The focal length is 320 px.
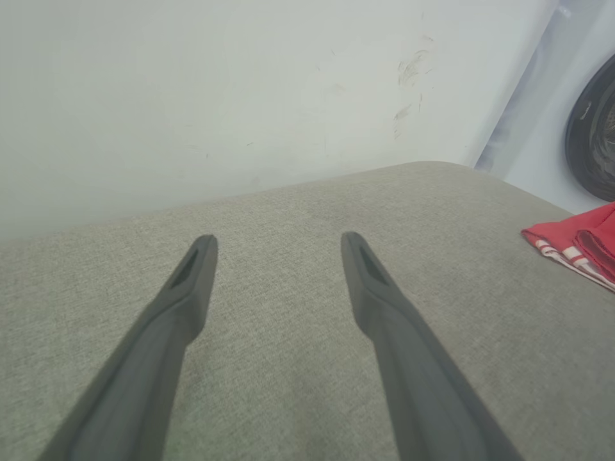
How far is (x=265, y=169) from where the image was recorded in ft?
1.758

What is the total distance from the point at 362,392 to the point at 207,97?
39.6 centimetres

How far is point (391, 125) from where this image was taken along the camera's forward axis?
2.213ft

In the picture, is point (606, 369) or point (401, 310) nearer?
point (401, 310)

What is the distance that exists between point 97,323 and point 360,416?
0.142 metres

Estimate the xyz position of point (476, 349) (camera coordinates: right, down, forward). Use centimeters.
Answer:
(10.0, 7.1, 19.1)

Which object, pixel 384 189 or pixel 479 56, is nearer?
pixel 384 189

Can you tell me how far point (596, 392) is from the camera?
18.1 centimetres

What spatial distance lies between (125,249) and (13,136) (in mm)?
225

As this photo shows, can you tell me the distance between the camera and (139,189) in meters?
0.417

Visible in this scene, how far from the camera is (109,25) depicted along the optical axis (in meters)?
0.304

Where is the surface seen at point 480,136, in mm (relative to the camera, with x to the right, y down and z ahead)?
(518, -282, 943)

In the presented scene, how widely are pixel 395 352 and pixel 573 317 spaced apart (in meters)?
0.246

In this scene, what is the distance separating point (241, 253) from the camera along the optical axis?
9.07 inches

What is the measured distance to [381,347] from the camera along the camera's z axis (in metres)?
0.075

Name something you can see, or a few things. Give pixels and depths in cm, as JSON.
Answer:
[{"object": "pale wall", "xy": [141, 96], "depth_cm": 35.9}]

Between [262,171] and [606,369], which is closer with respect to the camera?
[606,369]

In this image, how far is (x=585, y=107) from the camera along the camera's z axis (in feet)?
2.667
